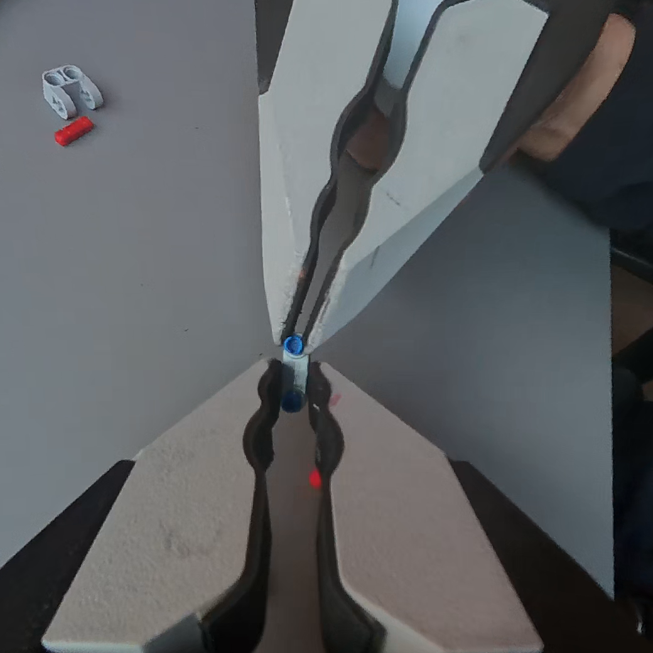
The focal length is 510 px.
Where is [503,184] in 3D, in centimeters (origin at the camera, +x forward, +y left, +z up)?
(29.7, -9.4, 7.1)

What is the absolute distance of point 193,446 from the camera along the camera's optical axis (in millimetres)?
94

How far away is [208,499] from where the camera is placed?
8.1 centimetres

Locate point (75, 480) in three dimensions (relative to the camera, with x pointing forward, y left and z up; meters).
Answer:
(0.139, 0.074, -0.046)

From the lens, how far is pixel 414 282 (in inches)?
9.24

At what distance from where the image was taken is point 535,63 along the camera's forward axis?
5.64 inches

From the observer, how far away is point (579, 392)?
0.806 ft

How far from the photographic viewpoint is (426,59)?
0.143 m

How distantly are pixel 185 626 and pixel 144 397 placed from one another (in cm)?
11.0

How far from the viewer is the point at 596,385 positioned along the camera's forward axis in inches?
9.95

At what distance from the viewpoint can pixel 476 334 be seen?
0.236m

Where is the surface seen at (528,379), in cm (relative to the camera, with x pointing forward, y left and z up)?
(23.6, -9.2, -2.7)

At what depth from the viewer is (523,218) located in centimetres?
29.0
